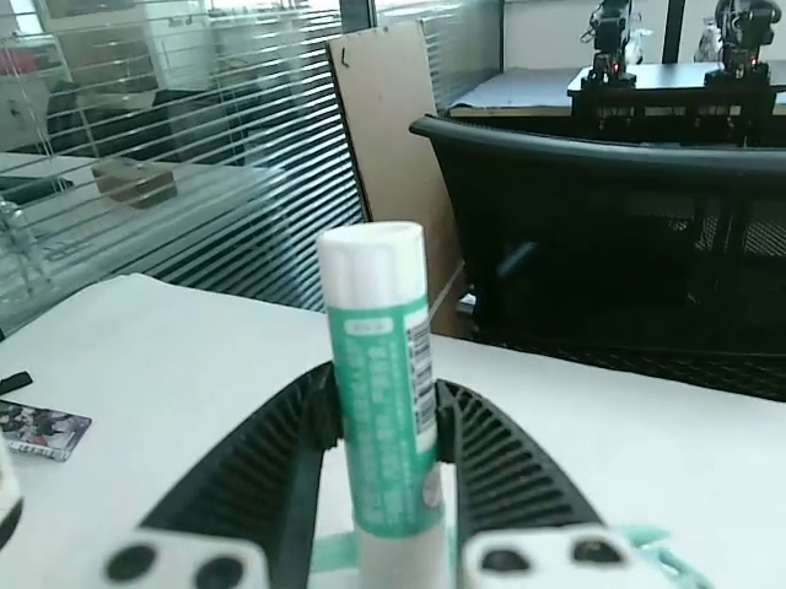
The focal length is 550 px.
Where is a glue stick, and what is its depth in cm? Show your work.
Location: (372, 263)
Edges: (341, 411), (435, 403)
Size in the image = √((435 - 341)² + (411 - 403)²) = 94 px
Physical size ≈ 2.1 cm
Distance = focal length × physical size / size in the image = 550 × 2.1 / 94 = 12.3 cm
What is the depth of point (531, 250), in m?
0.599
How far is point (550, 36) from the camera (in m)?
1.672
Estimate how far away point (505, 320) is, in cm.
70.1
